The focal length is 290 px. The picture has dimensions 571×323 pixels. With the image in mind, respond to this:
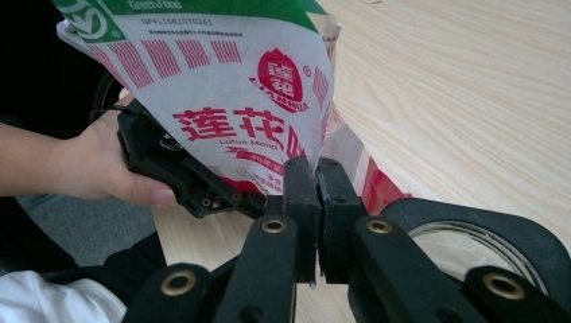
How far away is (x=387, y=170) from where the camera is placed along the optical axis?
0.248 meters

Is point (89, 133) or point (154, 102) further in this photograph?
point (89, 133)

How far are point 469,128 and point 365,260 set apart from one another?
24.6 cm

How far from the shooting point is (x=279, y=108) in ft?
0.445

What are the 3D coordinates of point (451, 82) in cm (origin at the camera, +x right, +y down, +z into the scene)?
(16.8, -7.9, 29.3)

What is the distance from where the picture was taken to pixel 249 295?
0.167ft

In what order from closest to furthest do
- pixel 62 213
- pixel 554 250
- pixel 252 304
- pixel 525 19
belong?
pixel 252 304, pixel 554 250, pixel 525 19, pixel 62 213

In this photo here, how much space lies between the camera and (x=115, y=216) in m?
1.098

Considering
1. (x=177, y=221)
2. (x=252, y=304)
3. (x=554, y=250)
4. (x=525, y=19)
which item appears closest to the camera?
(x=252, y=304)

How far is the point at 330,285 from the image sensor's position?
203 mm

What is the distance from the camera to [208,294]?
5.5 cm

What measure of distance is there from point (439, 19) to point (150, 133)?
1.190 feet

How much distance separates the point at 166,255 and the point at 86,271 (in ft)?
0.547

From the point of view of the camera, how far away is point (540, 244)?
0.388ft

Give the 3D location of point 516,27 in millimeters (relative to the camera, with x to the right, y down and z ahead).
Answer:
(256, -148, 322)

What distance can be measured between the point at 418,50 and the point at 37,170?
0.385 m

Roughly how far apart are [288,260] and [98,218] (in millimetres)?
1279

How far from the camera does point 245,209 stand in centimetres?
20.4

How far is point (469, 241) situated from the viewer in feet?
0.432

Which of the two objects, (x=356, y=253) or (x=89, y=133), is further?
(x=89, y=133)

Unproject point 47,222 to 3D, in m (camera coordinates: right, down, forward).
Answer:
(-0.937, 0.244, 1.147)

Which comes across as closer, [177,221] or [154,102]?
[154,102]

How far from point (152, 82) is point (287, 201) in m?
0.096
